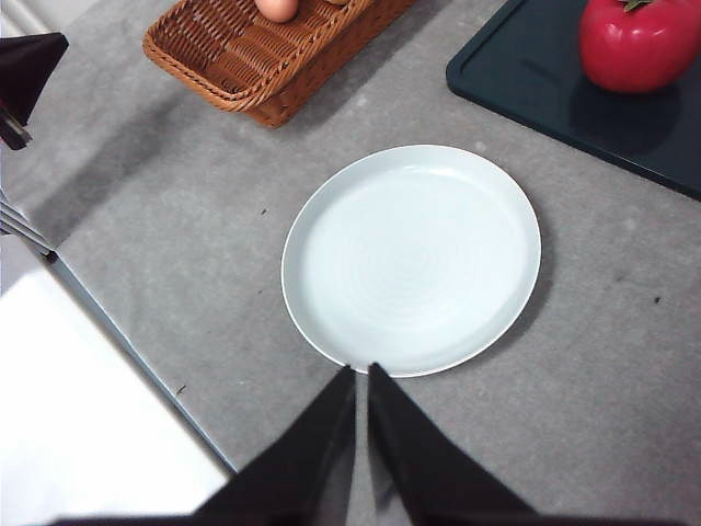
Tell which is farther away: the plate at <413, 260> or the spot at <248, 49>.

spot at <248, 49>

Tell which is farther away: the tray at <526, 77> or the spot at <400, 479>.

tray at <526, 77>

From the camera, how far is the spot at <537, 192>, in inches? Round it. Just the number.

14

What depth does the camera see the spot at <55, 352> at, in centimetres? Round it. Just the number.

42

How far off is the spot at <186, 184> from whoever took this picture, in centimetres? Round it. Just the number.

47

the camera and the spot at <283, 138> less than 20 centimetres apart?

no

